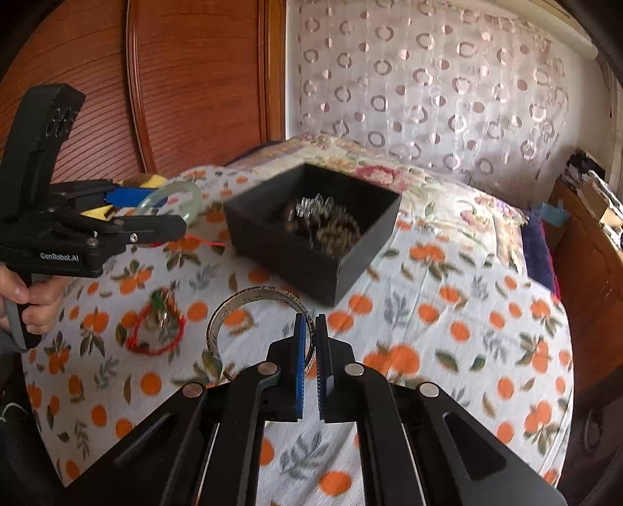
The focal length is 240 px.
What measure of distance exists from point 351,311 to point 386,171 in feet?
3.405

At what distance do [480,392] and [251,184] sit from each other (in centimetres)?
38.9

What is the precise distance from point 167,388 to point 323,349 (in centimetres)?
13.5

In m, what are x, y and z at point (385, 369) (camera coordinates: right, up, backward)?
(0.054, -0.078, -0.156)

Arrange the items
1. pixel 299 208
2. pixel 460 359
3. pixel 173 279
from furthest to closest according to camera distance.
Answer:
pixel 299 208 → pixel 173 279 → pixel 460 359

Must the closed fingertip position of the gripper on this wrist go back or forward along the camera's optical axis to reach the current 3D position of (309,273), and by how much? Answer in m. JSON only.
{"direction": "forward", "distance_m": 0.052}

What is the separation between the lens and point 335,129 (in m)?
1.898

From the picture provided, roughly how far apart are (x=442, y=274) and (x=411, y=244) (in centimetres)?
5.2

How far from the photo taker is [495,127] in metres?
1.162

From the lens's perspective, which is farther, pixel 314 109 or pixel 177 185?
pixel 314 109

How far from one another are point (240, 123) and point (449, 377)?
4.161ft

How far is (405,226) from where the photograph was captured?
10.96 inches

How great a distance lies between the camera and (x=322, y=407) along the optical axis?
0.226 ft

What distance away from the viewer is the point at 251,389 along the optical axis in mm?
67

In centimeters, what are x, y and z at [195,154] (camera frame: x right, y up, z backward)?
(-50.0, 47.2, -88.3)

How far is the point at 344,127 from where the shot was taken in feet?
6.065

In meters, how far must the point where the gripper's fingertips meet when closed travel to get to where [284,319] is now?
0.063

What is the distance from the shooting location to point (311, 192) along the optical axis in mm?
287

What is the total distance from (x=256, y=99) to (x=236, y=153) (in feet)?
1.064

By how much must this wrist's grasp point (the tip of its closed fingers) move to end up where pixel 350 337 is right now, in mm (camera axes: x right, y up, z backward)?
(29, -21, -47)

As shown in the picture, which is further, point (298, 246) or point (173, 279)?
point (173, 279)

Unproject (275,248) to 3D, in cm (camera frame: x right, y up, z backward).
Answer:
(-2.8, 1.1, -19.0)

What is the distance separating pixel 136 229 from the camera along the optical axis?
0.378 feet

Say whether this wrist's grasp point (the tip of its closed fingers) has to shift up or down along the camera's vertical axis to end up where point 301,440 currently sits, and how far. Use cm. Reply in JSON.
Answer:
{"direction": "down", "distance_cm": 7.5}

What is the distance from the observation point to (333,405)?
2.65 inches

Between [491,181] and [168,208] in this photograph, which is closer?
[168,208]

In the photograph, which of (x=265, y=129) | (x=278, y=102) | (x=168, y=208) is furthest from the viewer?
(x=278, y=102)
